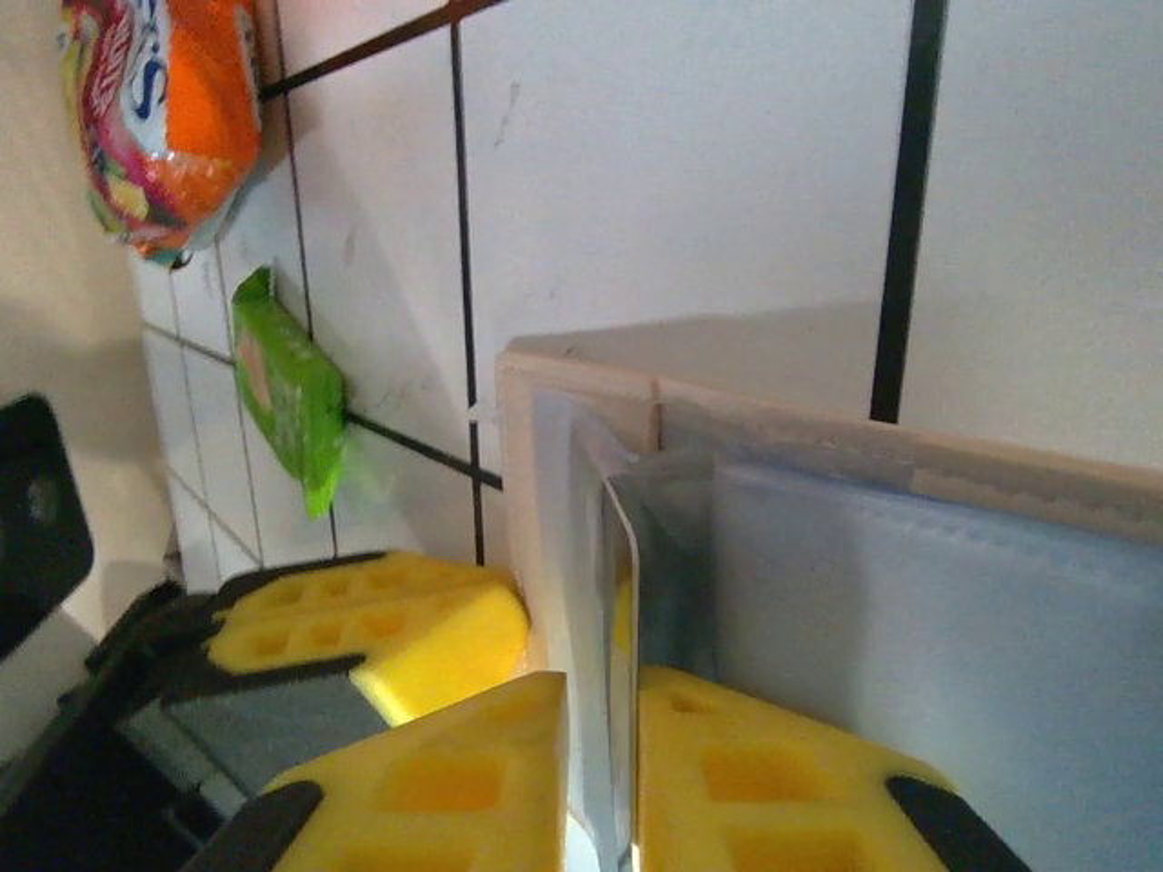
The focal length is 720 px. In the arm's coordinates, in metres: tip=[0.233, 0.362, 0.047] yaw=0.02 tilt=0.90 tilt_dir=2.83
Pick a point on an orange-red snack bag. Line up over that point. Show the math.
Orange-red snack bag: pixel (164, 109)
Going straight down, the gripper lands at: (748, 634)
Gap right in the picture ~ -0.174 m
Gap up in the picture ~ 0.105 m
Picture right, in the arm's axes = (cos(yaw), sin(yaw)) = (cos(0.02), sin(0.02)) = (1.000, 0.020)
Picture up, in the arm's axes = (-sin(yaw), cos(yaw)) = (-0.020, 1.000)
Move = gap right * picture right + gap up * picture up = -0.174 * (1.000, 0.020) + 0.105 * (-0.020, 1.000) = (-0.176, 0.102) m
Target = tip + move = (0.233, 0.362) + (-0.176, 0.102) = (0.057, 0.464) m
Length of the move = sqrt((-0.176)**2 + 0.102**2) = 0.203 m
Lined up to begin with (within 0.02 m)? 0.203 >= 0.02, so no
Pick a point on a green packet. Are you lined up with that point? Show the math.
Green packet: pixel (291, 391)
Going straight down, the gripper lands at: (748, 634)
Gap right in the picture ~ -0.162 m
Gap up in the picture ~ 0.025 m
Picture right, in the arm's axes = (cos(yaw), sin(yaw)) = (cos(0.02), sin(0.02)) = (1.000, 0.020)
Picture up, in the arm's axes = (-sin(yaw), cos(yaw)) = (-0.020, 1.000)
Move = gap right * picture right + gap up * picture up = -0.162 * (1.000, 0.020) + 0.025 * (-0.020, 1.000) = (-0.163, 0.022) m
Target = tip + move = (0.233, 0.362) + (-0.163, 0.022) = (0.070, 0.384) m
Length of the move = sqrt((-0.163)**2 + 0.022**2) = 0.164 m
Lined up (within 0.02 m)? 0.164 >= 0.02, so no
